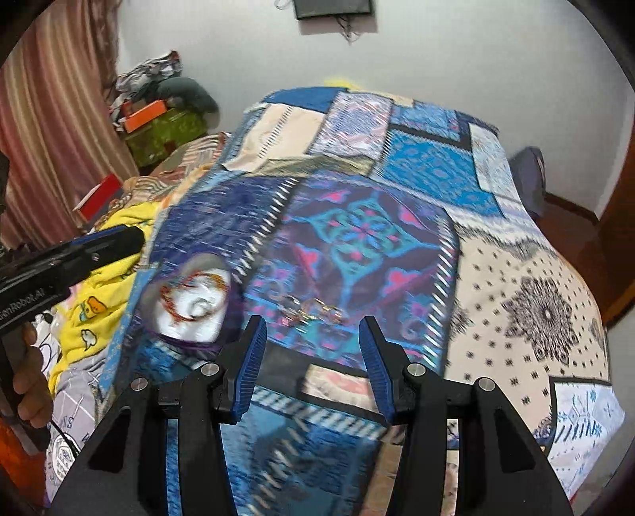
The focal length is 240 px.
the camera and the surface at column 315, row 379 more than 8.5 centimetres apart?
Yes.

Looking at this photo, what's the depth of the surface at column 482, row 286? Reply in plain English.
I'd say 19.7 centimetres.

Which sits further from the lens, the surface at column 445, row 344 or the surface at column 362, row 91? Reply in plain English.
The surface at column 362, row 91, it's more distant.

Estimate depth: the surface at column 251, row 88. Reply in plain English.
Roughly 123.1 centimetres.

